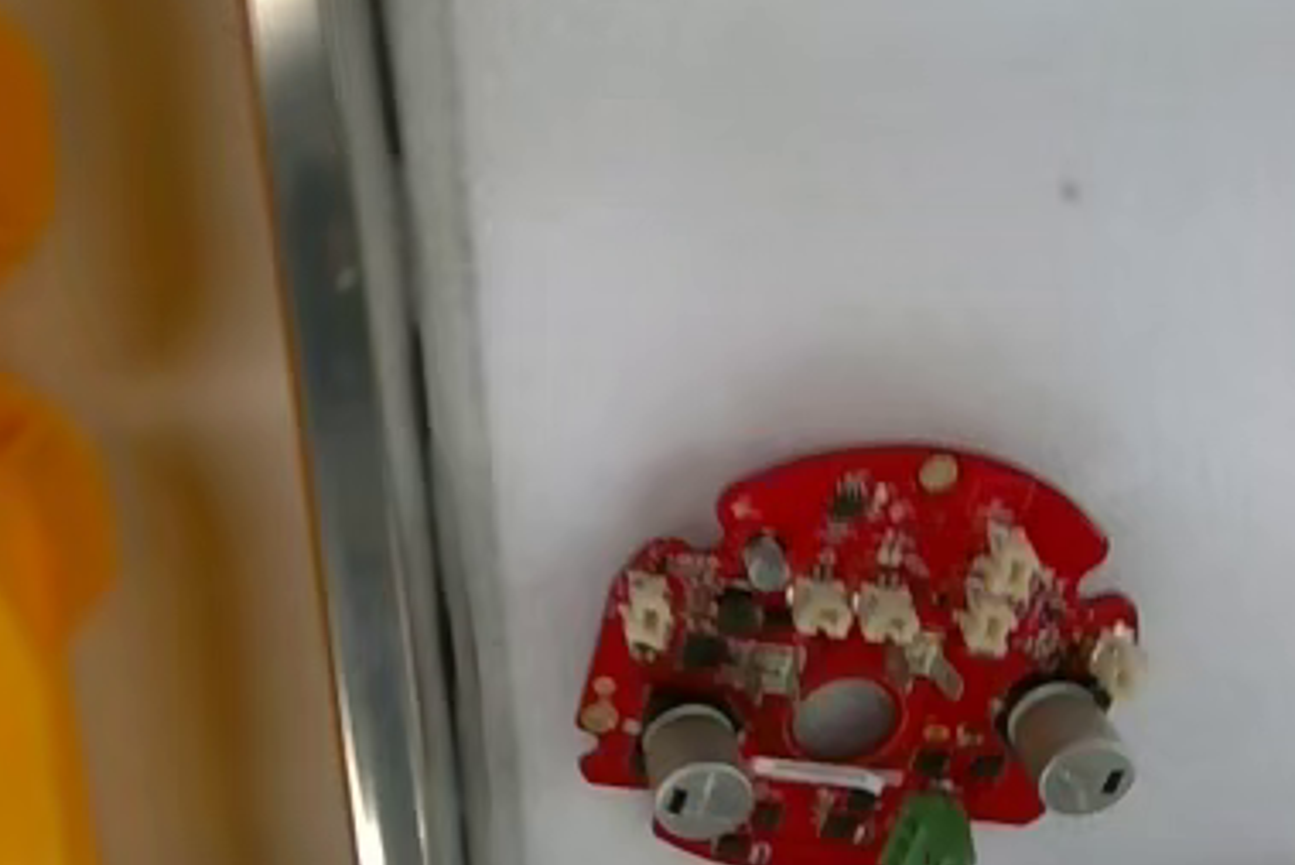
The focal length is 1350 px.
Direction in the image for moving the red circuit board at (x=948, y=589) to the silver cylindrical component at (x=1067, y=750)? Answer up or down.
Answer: Down
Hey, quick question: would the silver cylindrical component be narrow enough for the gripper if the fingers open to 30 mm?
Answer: Yes
